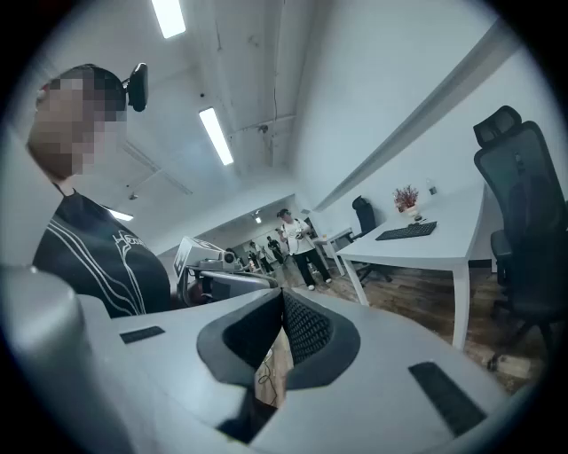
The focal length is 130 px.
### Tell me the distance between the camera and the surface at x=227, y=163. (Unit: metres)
2.35 m

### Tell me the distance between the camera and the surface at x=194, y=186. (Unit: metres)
3.14 m

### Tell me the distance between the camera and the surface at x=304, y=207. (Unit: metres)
3.61 m

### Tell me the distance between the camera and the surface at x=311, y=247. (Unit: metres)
2.50 m

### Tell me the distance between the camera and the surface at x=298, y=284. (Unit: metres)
2.90 m

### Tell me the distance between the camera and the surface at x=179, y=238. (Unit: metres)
3.10 m

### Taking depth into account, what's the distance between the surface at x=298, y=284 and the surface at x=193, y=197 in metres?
3.56 m

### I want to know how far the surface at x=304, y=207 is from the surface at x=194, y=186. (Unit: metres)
3.04 m

